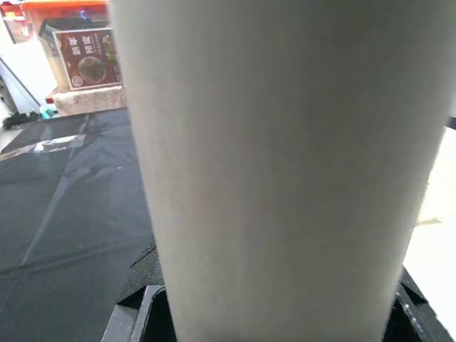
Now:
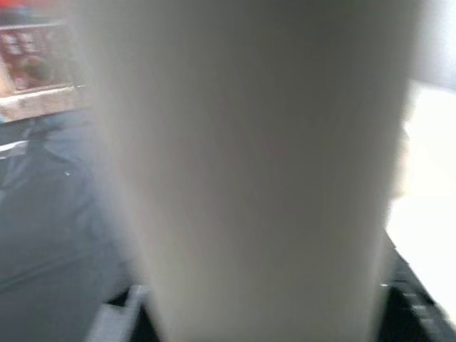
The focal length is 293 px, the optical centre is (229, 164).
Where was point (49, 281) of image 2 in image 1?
[104, 259]
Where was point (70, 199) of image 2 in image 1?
[121, 191]
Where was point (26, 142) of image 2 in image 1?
[83, 136]
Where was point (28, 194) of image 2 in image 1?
[86, 182]
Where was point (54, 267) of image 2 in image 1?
[108, 249]
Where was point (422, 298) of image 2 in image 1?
on the gripper
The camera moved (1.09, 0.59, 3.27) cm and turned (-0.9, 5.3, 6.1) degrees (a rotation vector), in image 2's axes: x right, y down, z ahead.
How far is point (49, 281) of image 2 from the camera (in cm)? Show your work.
In image 1: (104, 259)
Lens distortion: small
With the camera's turn undone = (104, 259) rotated by (0.9, -5.3, -6.1) degrees = (83, 273)
Parallax in x = 83 - 49 = 34 px
Pixels from centre = 83 - 229 = -146 px
Depth = (focal length × move right - pixels from centre × move ahead) / parallax = (293 × 1.09 - (-146) × 3.27) / 34 = (319.37 - (-477.42)) / 34 = 796.79 / 34 = 23.4 cm
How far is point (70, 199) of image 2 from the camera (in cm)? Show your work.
In image 1: (121, 191)
Lens distortion: small
With the camera's turn undone = (121, 191) rotated by (0.9, -5.3, -6.1) degrees = (93, 201)
Parallax in x = 93 - 70 = 23 px
Pixels from centre = 93 - 229 = -136 px
Depth = (focal length × move right - pixels from centre × move ahead) / parallax = (293 × 1.09 - (-136) × 3.27) / 23 = (319.37 - (-444.72)) / 23 = 764.09 / 23 = 33.2 cm
